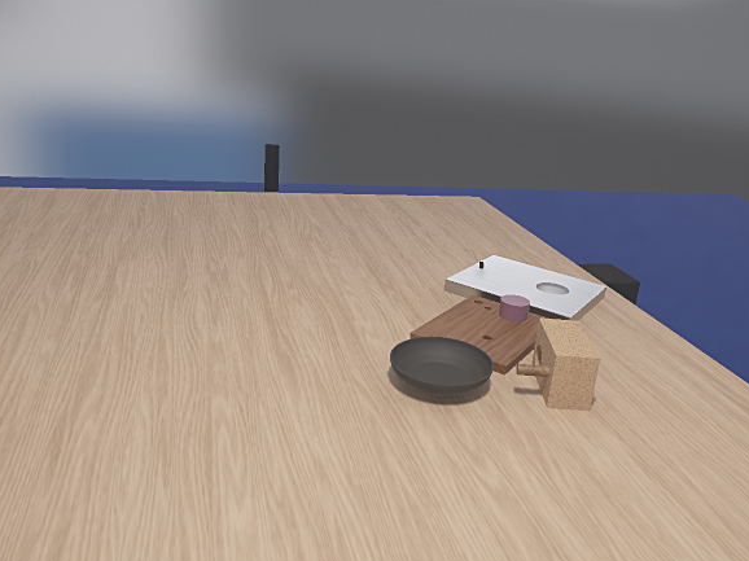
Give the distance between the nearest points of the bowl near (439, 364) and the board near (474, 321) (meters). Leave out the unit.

0.010

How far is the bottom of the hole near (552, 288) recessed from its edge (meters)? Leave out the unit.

0.003

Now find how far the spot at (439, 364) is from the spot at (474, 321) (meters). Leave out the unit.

0.088

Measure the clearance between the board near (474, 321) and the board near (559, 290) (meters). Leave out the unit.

0.006

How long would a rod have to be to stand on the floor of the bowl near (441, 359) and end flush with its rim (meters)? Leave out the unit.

0.016

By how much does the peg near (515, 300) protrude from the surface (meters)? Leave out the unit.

0.016

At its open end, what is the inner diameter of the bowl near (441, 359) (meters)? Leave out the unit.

0.078

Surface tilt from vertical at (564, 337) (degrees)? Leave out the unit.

90

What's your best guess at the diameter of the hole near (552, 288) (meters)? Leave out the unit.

0.035

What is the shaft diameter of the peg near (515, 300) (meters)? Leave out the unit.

0.028

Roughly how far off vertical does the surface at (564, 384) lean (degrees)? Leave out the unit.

0

